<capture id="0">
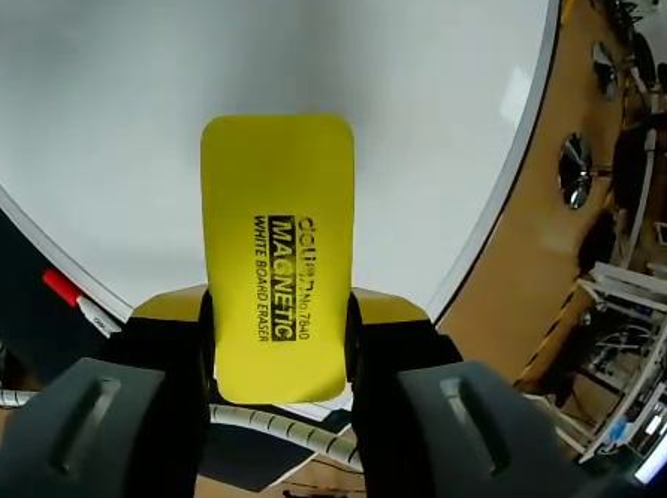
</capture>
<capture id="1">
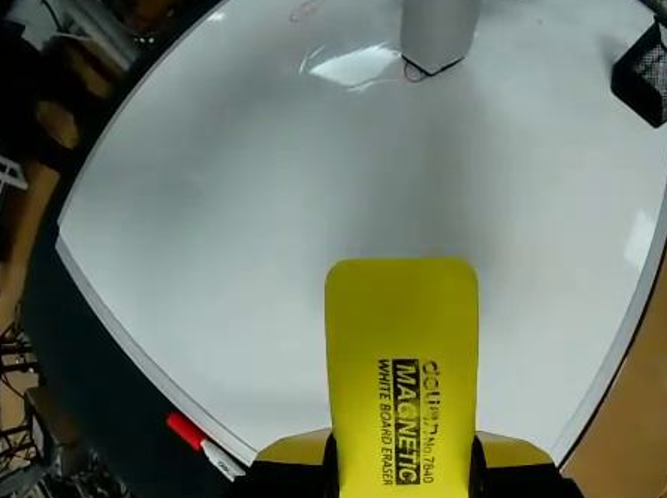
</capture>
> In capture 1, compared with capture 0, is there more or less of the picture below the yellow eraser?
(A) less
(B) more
A
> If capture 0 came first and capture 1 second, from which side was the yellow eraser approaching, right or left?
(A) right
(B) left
B
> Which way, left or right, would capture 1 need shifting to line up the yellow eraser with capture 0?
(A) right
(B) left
B
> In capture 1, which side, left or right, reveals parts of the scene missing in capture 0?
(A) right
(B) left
B
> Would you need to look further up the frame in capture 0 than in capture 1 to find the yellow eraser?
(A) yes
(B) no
A
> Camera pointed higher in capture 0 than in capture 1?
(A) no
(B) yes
A
